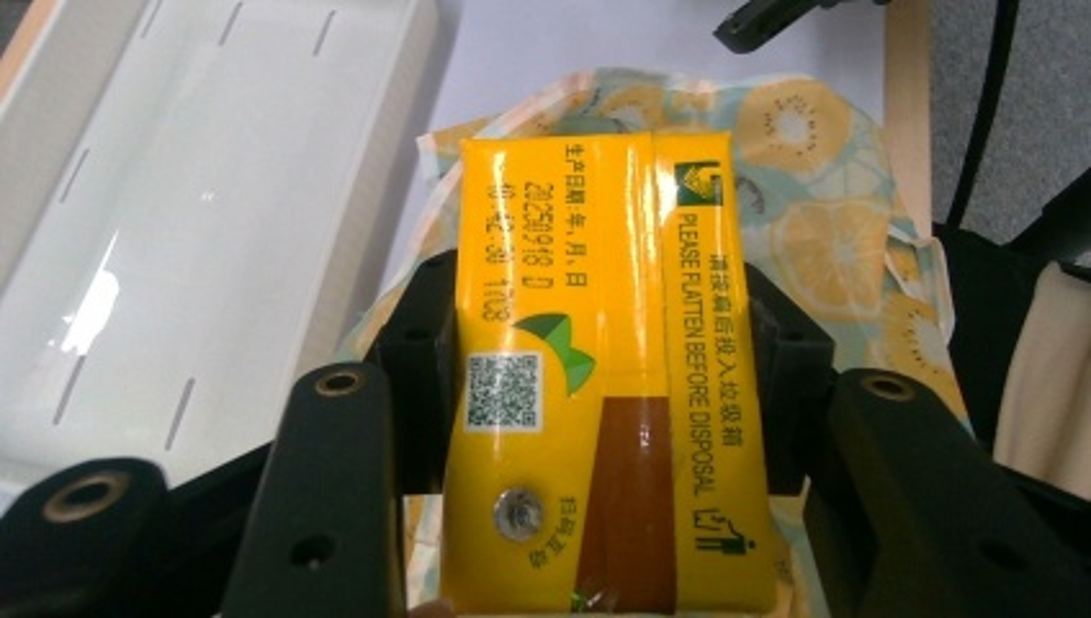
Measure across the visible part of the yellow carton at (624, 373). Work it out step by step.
Real span ~ 4.5 cm
Opposite edges: (464, 373), (752, 373)
Span in pixels = 752 - 464 = 288 px
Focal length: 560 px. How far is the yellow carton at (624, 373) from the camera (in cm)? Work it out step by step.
Depth = focal length * real span / span in pixels = 560 * 4.5 / 288 = 8.8 cm
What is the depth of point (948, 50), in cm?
104.3
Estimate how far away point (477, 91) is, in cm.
31.4
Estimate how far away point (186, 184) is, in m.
0.31
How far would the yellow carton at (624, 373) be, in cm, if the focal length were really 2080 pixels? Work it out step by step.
Depth = focal length * real span / span in pixels = 2080 * 4.5 / 288 = 32.5 cm
